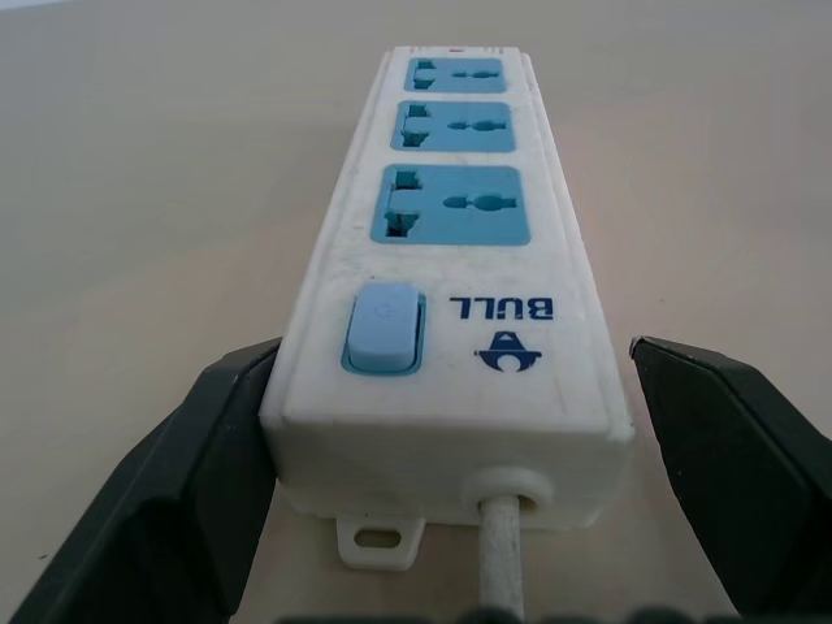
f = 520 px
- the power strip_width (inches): 2
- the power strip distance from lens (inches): 4
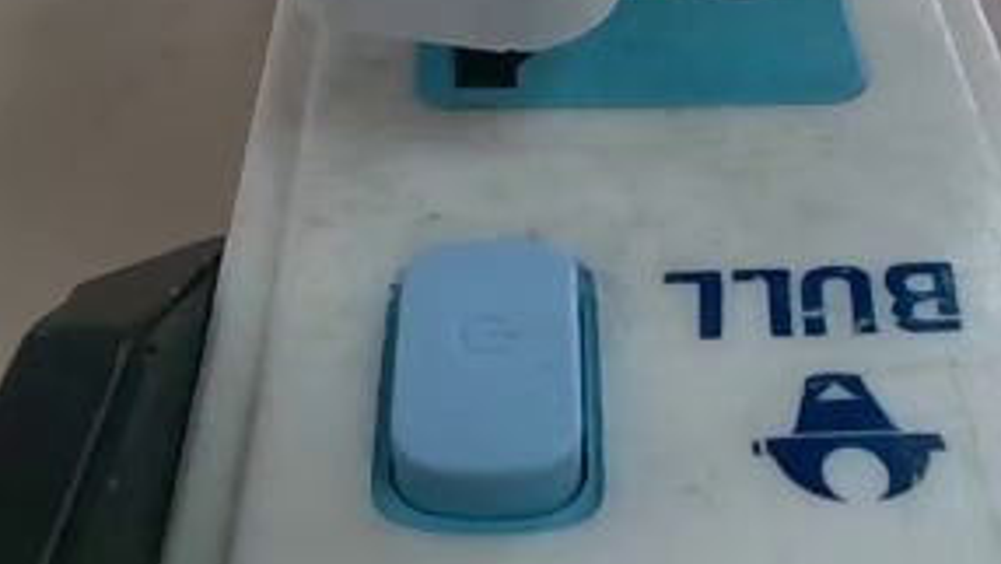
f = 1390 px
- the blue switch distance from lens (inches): 3
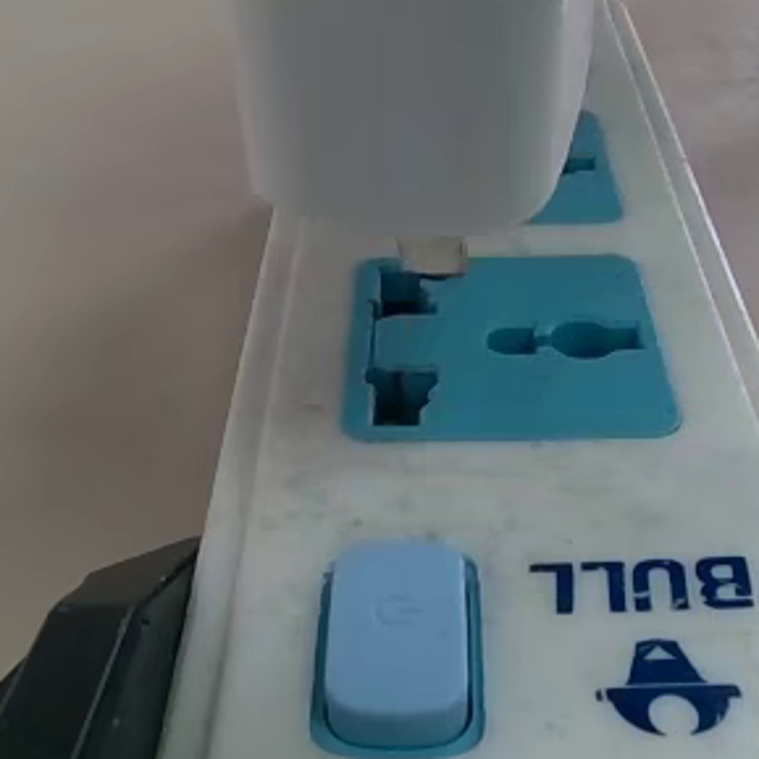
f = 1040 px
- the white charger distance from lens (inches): 3
